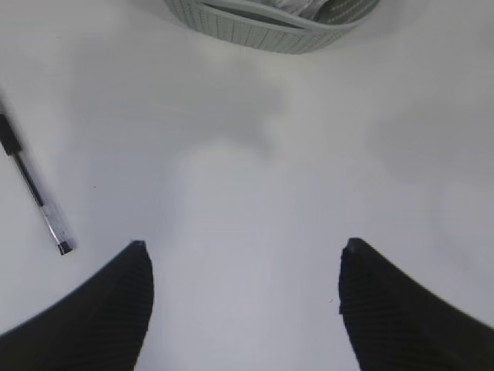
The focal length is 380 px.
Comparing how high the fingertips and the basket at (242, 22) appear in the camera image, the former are lower.
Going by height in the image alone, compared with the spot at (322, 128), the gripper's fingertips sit lower.
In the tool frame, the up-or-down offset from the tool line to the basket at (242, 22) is 6.0 centimeters up.
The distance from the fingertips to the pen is 22.0 centimeters.
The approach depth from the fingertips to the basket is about 15.0 centimeters.
